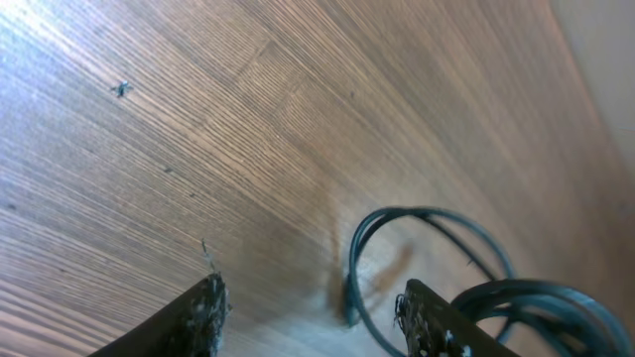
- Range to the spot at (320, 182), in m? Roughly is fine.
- ~0.27 m
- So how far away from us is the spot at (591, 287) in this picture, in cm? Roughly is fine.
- ~52 cm
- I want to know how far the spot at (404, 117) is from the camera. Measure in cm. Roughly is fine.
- ~30 cm
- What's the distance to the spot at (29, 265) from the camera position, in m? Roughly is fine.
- ~0.19 m
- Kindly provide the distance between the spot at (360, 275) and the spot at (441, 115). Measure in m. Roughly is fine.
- ~0.18 m
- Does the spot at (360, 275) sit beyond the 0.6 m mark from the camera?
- No
